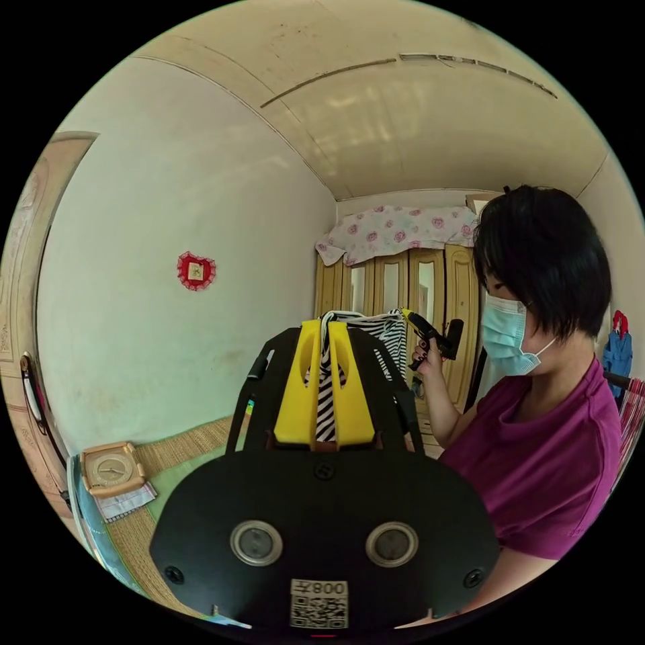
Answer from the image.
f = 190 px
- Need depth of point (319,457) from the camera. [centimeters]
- Its depth is about 5.1 cm.
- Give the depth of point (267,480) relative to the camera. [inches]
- It's 1.7 in away.
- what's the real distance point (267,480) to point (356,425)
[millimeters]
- Approximately 37 mm.
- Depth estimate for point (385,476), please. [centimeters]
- About 4.5 cm from the camera.
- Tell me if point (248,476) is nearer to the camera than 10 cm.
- Yes.
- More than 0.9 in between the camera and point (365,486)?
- Yes.
